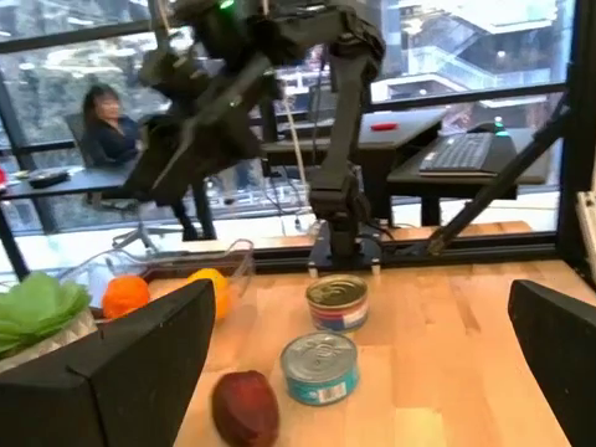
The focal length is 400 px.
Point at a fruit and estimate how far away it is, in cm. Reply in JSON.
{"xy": [246, 416], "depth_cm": 38.9}
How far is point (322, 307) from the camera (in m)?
0.570
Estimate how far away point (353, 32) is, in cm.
57.7
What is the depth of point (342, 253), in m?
0.715
